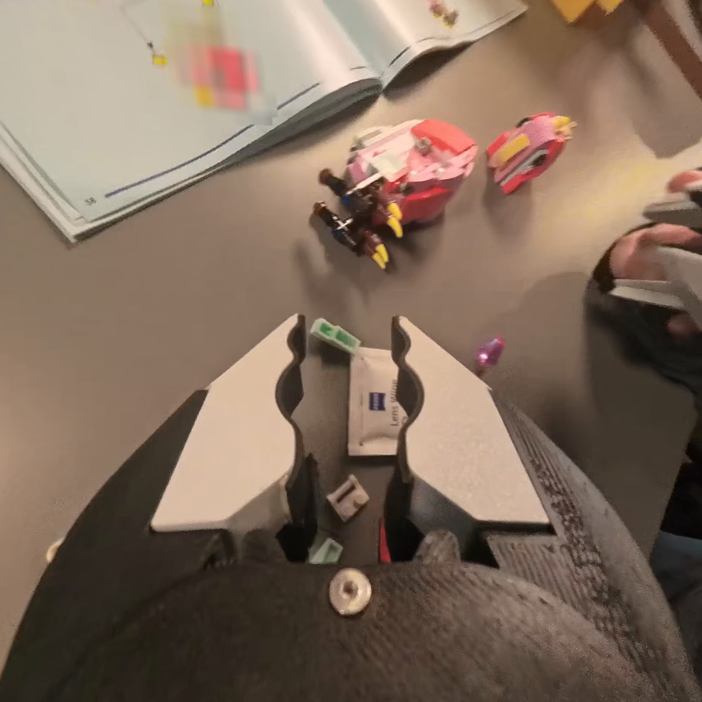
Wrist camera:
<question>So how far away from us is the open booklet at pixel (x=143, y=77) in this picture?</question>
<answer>I'd say 16.7 centimeters.</answer>
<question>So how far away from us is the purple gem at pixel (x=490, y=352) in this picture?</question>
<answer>I'd say 20.8 centimeters.</answer>
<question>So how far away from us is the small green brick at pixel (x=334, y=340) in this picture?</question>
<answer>I'd say 17.0 centimeters.</answer>
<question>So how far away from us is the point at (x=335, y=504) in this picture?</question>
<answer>I'd say 16.0 centimeters.</answer>
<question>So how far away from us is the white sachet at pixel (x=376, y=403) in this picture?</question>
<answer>I'd say 17.9 centimeters.</answer>
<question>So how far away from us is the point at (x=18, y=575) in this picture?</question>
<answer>I'd say 12.1 centimeters.</answer>
